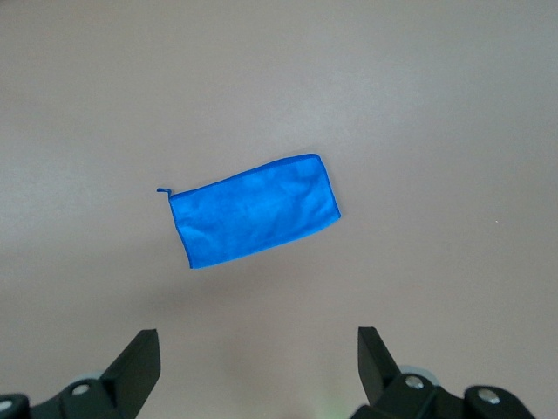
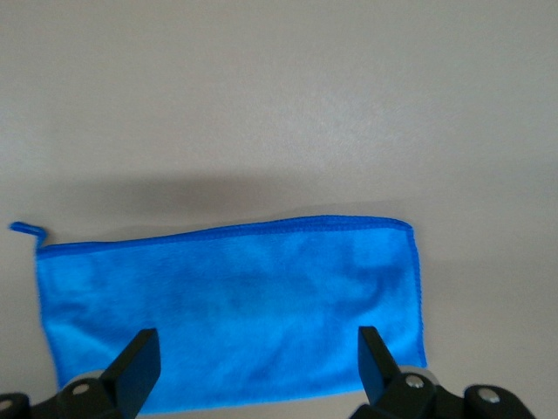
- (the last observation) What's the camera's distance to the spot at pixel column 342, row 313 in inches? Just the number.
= 10.4
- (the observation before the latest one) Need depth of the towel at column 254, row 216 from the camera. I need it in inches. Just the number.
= 24.8
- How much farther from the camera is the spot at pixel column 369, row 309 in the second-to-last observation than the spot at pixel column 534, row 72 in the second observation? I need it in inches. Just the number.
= 15.9
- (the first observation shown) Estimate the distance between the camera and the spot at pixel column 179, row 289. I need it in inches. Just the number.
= 25.6
